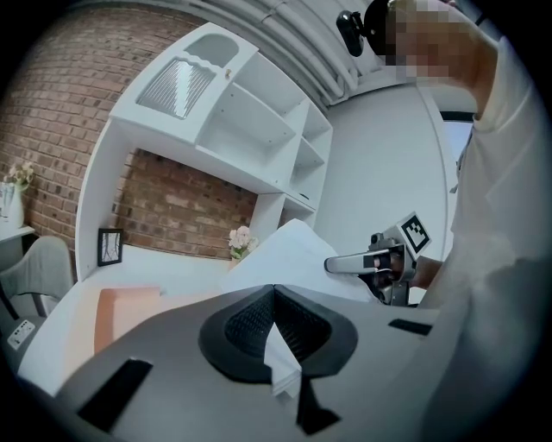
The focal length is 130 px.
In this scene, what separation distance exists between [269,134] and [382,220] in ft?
2.963

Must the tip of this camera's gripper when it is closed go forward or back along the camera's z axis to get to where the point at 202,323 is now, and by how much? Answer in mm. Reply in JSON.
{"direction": "back", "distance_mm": 59}

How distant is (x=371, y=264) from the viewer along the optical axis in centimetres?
16.6

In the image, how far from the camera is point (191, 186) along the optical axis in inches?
23.70

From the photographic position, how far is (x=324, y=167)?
0.782 m

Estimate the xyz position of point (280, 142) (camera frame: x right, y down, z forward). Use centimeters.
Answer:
(4.7, -44.8, 68.2)

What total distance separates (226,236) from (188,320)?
2.465 ft

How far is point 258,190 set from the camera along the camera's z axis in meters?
0.679

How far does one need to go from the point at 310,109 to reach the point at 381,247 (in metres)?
0.913

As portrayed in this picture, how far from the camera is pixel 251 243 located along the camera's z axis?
0.589 metres

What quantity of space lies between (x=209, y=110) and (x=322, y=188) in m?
0.715

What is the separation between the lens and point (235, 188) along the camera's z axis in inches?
29.70

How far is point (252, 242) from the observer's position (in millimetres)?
593

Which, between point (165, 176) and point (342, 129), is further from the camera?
point (342, 129)

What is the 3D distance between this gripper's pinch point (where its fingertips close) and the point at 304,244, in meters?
0.119

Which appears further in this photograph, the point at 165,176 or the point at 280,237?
the point at 165,176

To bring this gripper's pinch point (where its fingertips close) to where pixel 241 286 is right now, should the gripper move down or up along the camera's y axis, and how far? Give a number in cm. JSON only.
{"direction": "down", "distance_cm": 5.1}

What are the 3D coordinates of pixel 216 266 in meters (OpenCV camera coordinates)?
(-0.306, 0.251, 0.664)

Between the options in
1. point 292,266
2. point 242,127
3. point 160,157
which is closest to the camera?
point 292,266

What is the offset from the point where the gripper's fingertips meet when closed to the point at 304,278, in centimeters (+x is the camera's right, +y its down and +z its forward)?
(4.3, 4.1, 8.9)

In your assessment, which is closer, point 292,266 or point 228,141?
point 292,266

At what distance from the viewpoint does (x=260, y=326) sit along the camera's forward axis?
82 mm

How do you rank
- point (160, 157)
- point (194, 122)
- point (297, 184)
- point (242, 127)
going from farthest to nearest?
point (297, 184) → point (242, 127) → point (160, 157) → point (194, 122)

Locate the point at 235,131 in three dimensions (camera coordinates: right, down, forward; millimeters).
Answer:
(-203, -494, 625)

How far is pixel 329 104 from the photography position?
1.251 m

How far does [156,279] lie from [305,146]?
97.6cm

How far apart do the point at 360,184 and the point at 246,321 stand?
113.8 centimetres
